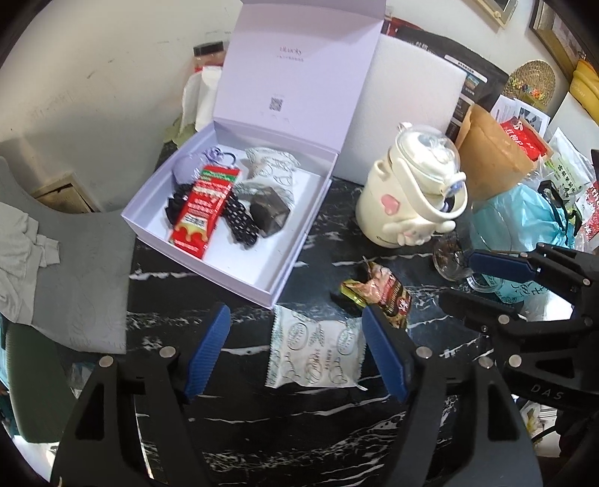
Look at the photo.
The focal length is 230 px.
Relative to the camera, pixel x=277, y=318 sits at a depth of twenty-six centimetres.
The z-distance from the camera to pixel x=250, y=372 is twenty-four centimetres.
From the look of it, pixel x=338, y=188 is thirty-nine centimetres from the camera.
A straight line from pixel x=251, y=244 to pixel x=100, y=260 would be sixty-seven centimetres long.
In camera coordinates, pixel x=372, y=400 has a depth of twenty-three centimetres.
The z-distance from the camera to pixel x=340, y=63 is twenty-six centimetres.
From the viewpoint of this photo, pixel x=251, y=244 is thirty-two centimetres away.
